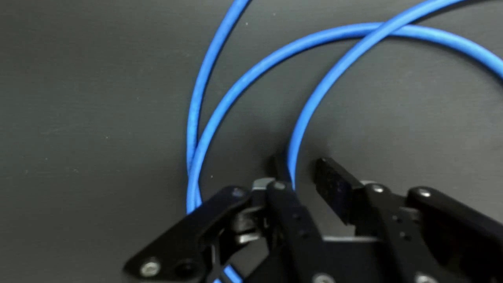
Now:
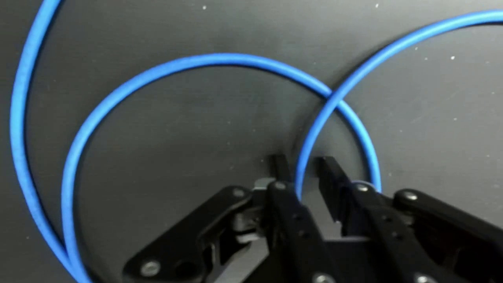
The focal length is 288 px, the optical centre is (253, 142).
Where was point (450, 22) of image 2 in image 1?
out of view
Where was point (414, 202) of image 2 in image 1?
on the gripper
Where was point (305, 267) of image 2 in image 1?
on the gripper
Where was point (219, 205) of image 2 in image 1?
on the gripper
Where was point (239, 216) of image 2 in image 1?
on the gripper
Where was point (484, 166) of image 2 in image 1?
out of view
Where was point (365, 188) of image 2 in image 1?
on the gripper
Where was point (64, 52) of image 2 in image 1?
[371, 84]
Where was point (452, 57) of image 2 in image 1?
out of view
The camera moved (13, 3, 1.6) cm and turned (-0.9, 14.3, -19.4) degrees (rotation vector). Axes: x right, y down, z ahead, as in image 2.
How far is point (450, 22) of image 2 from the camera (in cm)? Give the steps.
Same point in image 1: out of view, so can't triangulate
Depth by eye ≈ 15.2 cm
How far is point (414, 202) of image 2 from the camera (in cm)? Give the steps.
Same point in image 1: it moves with the camera, so can't triangulate
Depth by eye ≈ 11.6 cm
